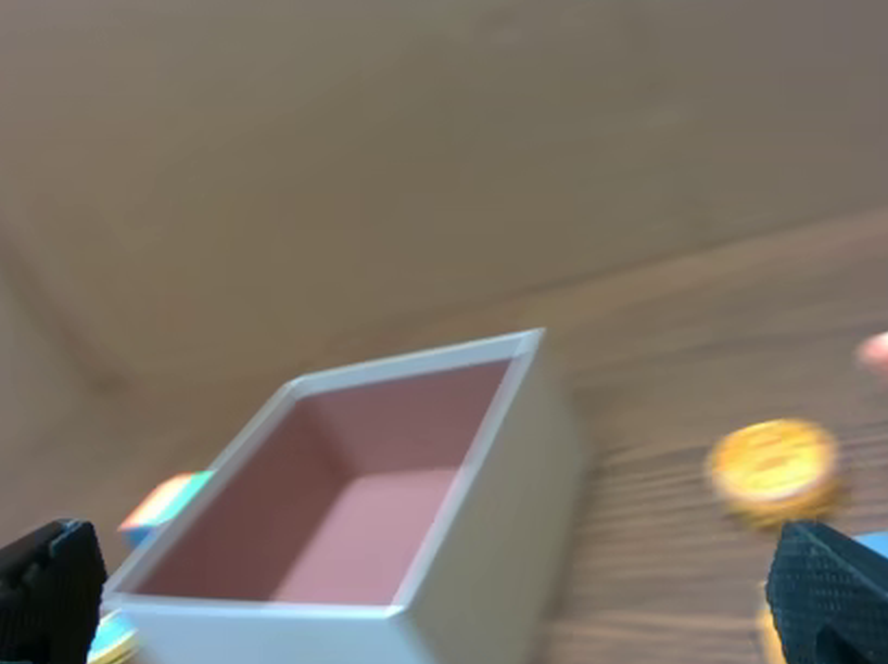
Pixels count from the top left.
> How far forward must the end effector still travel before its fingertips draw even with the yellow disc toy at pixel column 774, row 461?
7.8 inches
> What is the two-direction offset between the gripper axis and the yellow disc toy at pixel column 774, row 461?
6.3 inches to the right; 5.2 inches down
